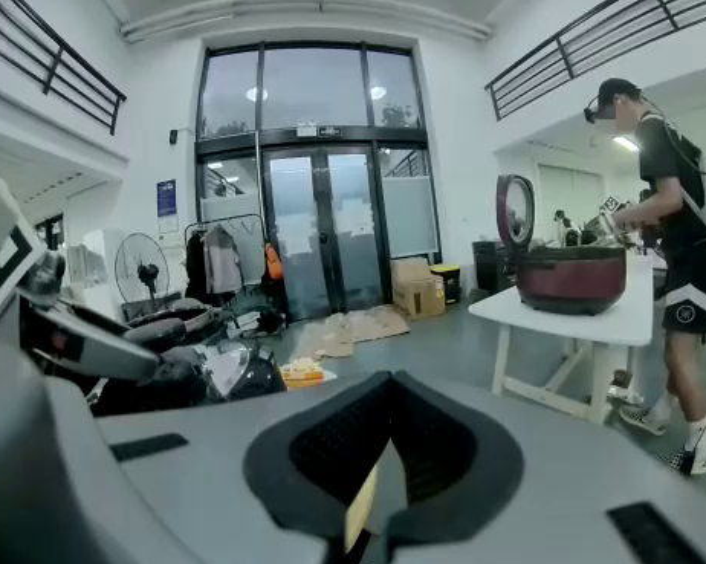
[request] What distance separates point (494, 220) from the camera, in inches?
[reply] Close to 130.5 in.
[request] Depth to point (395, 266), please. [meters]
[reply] The depth is 3.111 m.
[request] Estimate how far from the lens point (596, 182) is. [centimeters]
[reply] Maybe 382.4 cm.
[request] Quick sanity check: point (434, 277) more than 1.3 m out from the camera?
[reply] yep
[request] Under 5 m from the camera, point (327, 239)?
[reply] yep
